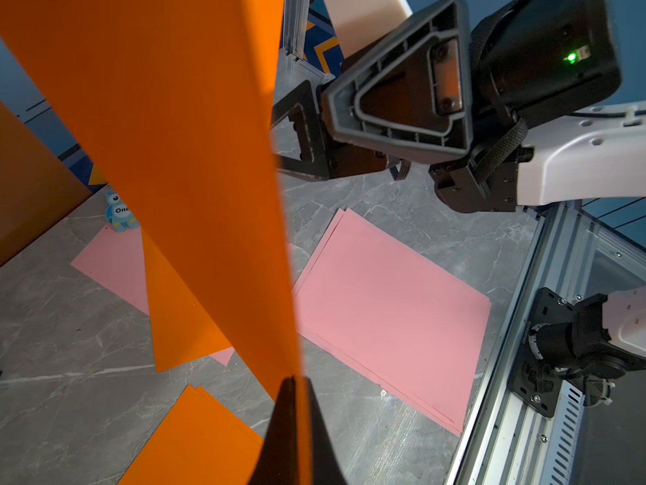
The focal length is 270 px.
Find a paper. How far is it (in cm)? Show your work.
Location: (383, 307)
Opposite edges: (308, 262), (475, 368)
Span in pixels = sqrt((475 - 308)**2 + (368 - 262)**2) = 198 px
Actual span ~ 31.7 cm
Distance = focal length * actual span / span in pixels = 270 * 31.7 / 198 = 43.2 cm
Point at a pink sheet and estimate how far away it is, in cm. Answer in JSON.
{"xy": [111, 260], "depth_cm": 44.4}
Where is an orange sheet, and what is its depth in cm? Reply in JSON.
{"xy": [189, 337], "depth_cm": 41.3}
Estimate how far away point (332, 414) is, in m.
0.395
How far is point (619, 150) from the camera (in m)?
0.174
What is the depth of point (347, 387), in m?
0.410
